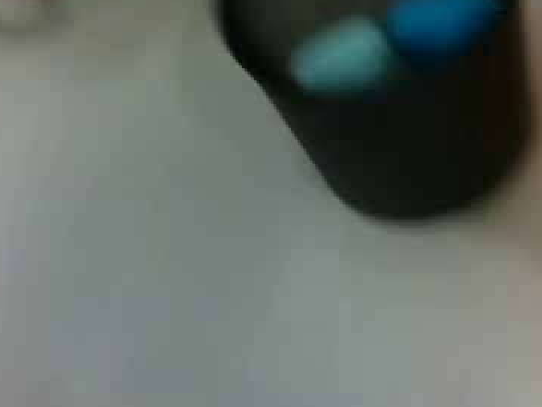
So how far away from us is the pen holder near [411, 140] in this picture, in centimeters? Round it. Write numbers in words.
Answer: Twenty-six centimetres
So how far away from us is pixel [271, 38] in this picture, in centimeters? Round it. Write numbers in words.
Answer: Twenty-eight centimetres
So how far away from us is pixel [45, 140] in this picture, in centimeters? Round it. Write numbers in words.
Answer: Thirty-eight centimetres
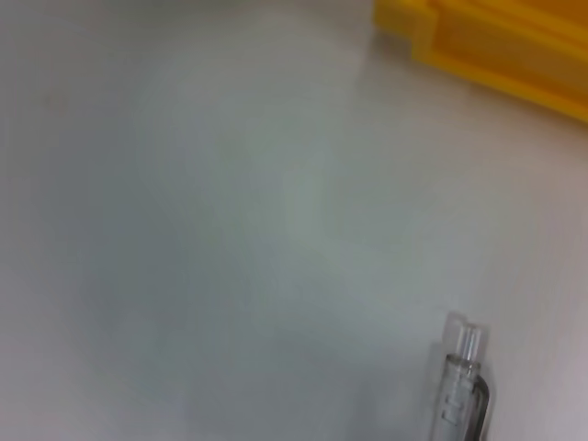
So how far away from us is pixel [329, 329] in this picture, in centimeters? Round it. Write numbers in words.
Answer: Nineteen centimetres
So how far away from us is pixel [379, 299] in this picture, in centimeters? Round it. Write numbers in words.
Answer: Nineteen centimetres
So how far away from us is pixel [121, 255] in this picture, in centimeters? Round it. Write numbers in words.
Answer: Nineteen centimetres
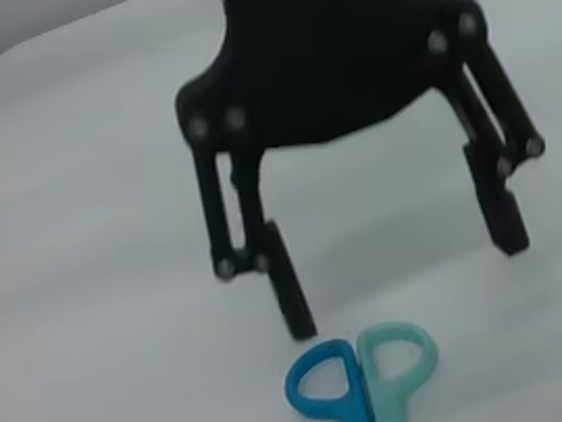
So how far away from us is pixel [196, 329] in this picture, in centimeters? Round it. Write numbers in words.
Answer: Fifty-one centimetres
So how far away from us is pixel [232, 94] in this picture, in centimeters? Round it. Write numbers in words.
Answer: Thirty-seven centimetres
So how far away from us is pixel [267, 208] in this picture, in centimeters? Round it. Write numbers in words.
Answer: Fifty-seven centimetres
